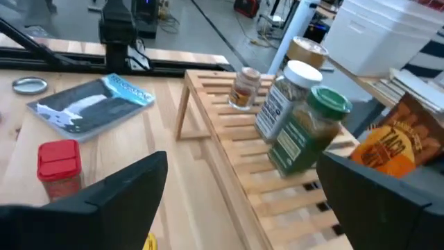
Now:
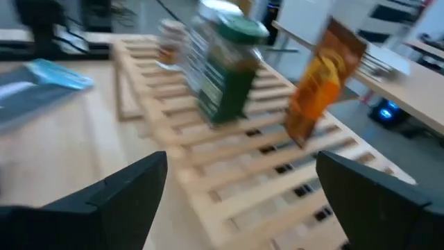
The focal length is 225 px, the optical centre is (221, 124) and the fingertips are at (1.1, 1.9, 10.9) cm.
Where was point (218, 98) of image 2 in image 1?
[295, 154]
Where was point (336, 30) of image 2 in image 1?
[414, 108]
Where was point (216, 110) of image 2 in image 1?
[290, 163]
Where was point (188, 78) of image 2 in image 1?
[259, 122]
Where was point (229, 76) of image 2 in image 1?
[311, 141]
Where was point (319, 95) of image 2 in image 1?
[391, 165]
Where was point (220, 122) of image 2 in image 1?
[291, 172]
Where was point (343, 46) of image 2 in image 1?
[421, 126]
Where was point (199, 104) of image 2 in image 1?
[270, 150]
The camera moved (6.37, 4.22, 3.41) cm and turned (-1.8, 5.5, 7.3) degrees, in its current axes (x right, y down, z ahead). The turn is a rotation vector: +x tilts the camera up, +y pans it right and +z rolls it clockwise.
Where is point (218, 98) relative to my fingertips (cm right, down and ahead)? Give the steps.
Same point in image 1: (295, 154)
Lens distortion: small
Without the rotation = (295, 154) rotated by (1.8, -5.5, -7.3) degrees = (274, 138)
Disparity in x = 274 - 218 = 56 px
Pixels from centre = 274 - 221 = 53 px
Depth = (focal length * move right - pixels from centre * move ahead) / disparity = (225 * 6.37 - 53 * 3.41) / 56 = (1433.25 - 180.73) / 56 = 1252.52 / 56 = 22.4 cm
Right of the camera = (x - centre x) * depth / focal length = (218 - 221) * 22.4 / 225 = -0.3 cm
Down from the camera = (y - centre y) * depth / focal length = (98 - 124) * 22.4 / 225 = -2.6 cm
Offset = (right, down, depth) - fingertips = (-0.3, -2.6, 22.4) - (1.1, 1.9, 10.9) = (-1.4, -4.5, 11.5) cm
Between the fingers? no
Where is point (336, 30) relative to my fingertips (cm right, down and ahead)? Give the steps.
Same point in image 1: (414, 108)
Lens distortion: small
Without the rotation = (414, 108) rotated by (1.8, -5.5, -7.3) degrees = (376, 81)
Disparity in y = 81 - 30 = 51 px
Pixels from centre = 81 - 124 = -43 px
Depth = (focal length * move down - pixels from centre * move ahead) / disparity = (225 * 4.22 - (-43) * 3.41) / 51 = (949.5 - (-146.63)) / 51 = 1096.13 / 51 = 21.5 cm
Right of the camera ≈ 11.1 cm
Down from the camera ≈ -9.1 cm
Offset = (right, down, depth) - fingertips = (11.1, -9.1, 21.5) - (1.1, 1.9, 10.9) = (10.0, -11.0, 10.6) cm
Between the fingers? no
